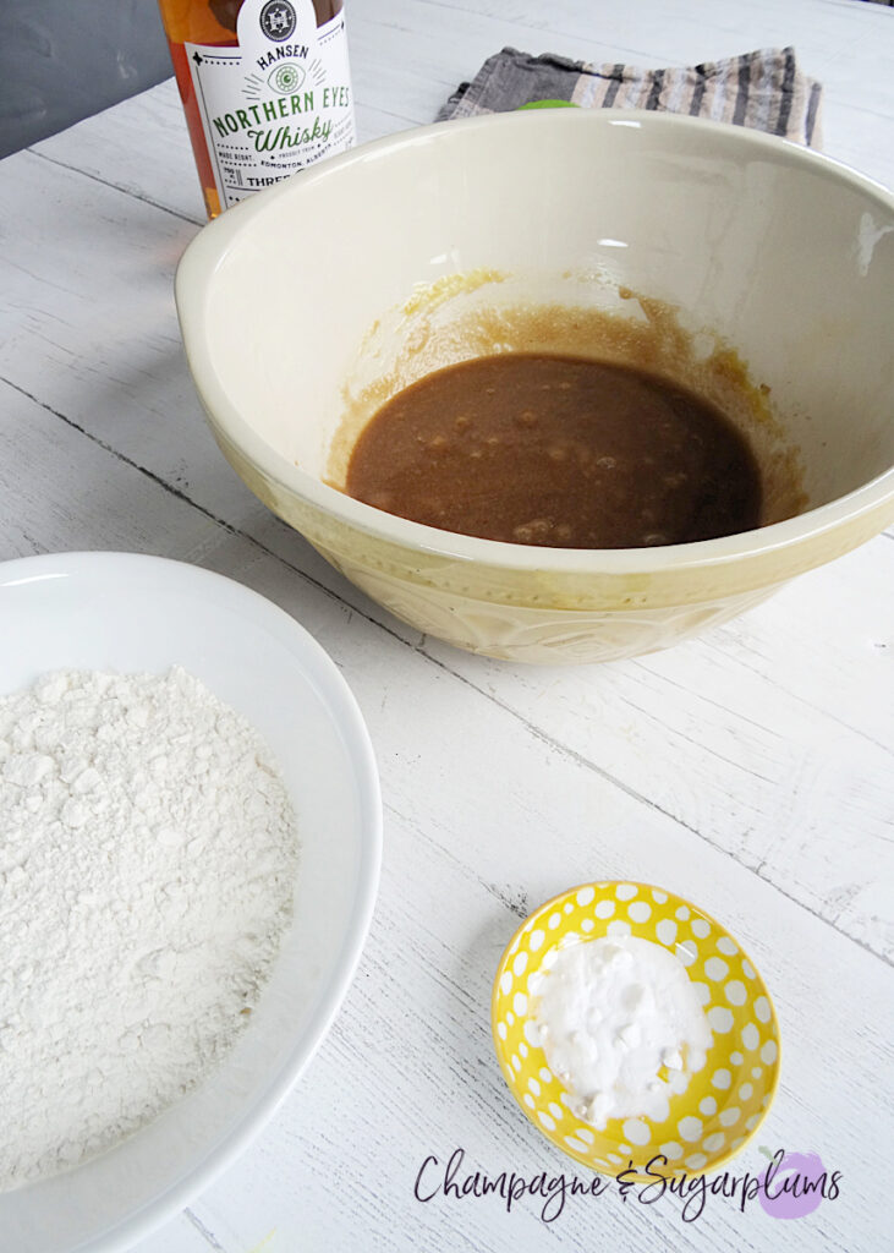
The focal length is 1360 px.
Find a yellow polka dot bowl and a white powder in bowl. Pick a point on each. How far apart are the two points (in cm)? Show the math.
Yellow polka dot bowl: at (703, 1093), depth ≈ 41.2 cm
White powder in bowl: at (620, 1027), depth ≈ 42.0 cm
Difference across the image ≈ 3.0 cm
Depth difference = 42.0 − 41.2 = 0.8 cm
Straight-line distance = √(difference across the image² + depth difference²) = √(3.0² + 0.8²) = 3.1 cm
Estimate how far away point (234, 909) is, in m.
0.440
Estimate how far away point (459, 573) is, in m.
0.404
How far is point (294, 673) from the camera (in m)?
0.471
